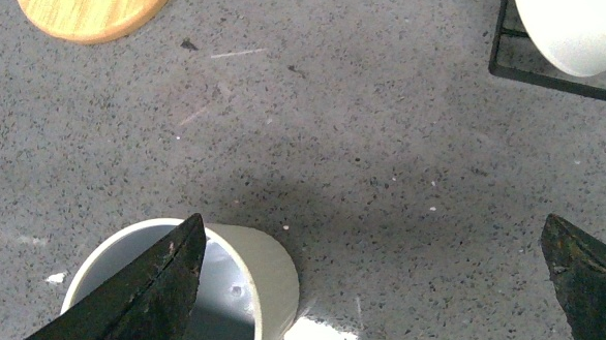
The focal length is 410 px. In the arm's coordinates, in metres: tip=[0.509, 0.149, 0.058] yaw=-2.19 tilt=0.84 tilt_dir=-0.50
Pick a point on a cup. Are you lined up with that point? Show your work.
Cup: at (229, 301)
Going straight down, the gripper lands at: (375, 249)
Offset right in the picture ≈ -0.086 m
Offset up in the picture ≈ -0.032 m
Picture right, in the arm's axes = (cos(yaw), sin(yaw)) = (cos(-2.19), sin(-2.19)) = (-0.580, -0.814)
Picture up, in the arm's axes = (-sin(yaw), cos(yaw)) = (0.814, -0.580)
Move = offset right · picture right + offset up · picture up = -0.086 · (-0.580, -0.814) + (-0.032) · (0.814, -0.580) = (0.024, 0.089) m
Target = tip + move = (0.509, 0.149) + (0.024, 0.089) = (0.533, 0.238) m
Length of the move = √(0.024² + 0.089²) = 0.092 m
Lined up (within 0.02 m)? 0.092 ≥ 0.02, so no
